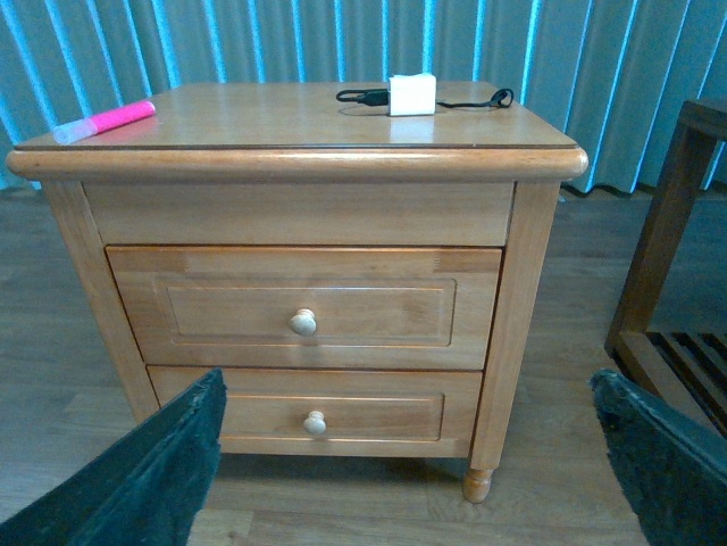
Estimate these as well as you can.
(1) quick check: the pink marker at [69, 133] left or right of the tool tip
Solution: left
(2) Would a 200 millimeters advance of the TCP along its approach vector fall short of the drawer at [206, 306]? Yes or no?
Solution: yes
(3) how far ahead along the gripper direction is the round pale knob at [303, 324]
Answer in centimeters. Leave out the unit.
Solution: 28.0
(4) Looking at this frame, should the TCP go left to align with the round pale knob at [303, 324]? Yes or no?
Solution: yes
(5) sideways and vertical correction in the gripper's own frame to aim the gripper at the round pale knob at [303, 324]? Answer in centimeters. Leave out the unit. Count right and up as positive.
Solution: -6.8, -18.8
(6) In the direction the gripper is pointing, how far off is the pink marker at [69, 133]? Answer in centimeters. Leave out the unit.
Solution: 31.7
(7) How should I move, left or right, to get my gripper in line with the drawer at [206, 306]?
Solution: left
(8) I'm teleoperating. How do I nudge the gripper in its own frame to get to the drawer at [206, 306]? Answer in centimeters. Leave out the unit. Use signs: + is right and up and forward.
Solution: -16.9, -18.3, 30.4
